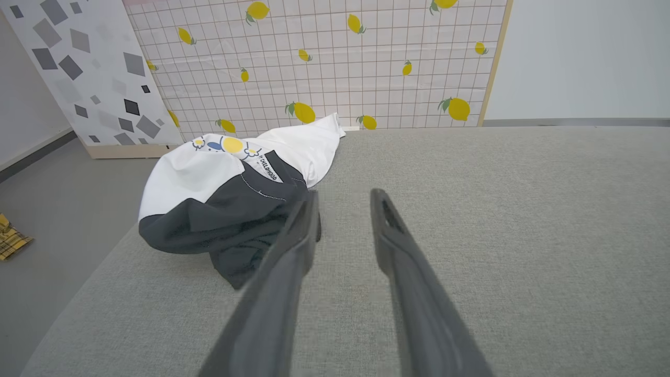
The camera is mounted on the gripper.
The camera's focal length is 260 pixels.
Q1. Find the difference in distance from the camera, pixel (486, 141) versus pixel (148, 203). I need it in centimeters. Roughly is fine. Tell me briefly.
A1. 19 cm behind.

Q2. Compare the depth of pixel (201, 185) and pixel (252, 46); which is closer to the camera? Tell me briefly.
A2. pixel (201, 185)

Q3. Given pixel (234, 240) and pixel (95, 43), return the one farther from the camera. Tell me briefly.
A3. I'd go with pixel (95, 43).

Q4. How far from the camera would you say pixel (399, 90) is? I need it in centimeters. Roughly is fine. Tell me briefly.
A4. Looks like 91 cm.

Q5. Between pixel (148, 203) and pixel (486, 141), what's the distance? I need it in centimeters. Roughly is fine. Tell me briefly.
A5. Estimated: 48 cm.

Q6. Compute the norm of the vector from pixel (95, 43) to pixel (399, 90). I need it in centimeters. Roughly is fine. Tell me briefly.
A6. approx 111 cm

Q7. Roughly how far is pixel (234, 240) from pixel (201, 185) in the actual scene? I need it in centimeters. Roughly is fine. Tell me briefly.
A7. Straight line: 7 cm.

